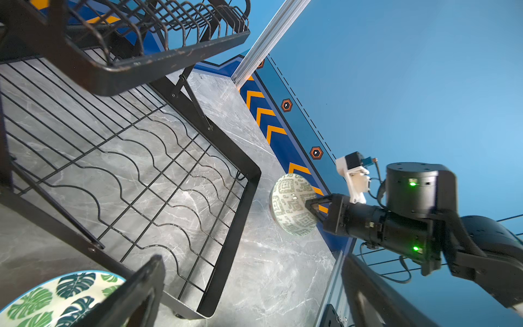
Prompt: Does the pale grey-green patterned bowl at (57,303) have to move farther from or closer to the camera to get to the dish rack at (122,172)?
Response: farther

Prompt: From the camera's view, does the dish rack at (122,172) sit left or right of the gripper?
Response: left

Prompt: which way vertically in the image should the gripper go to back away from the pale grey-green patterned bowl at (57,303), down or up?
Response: up

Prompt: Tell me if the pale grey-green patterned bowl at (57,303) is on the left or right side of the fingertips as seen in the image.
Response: left

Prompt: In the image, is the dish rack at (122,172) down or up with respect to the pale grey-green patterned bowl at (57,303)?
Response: up

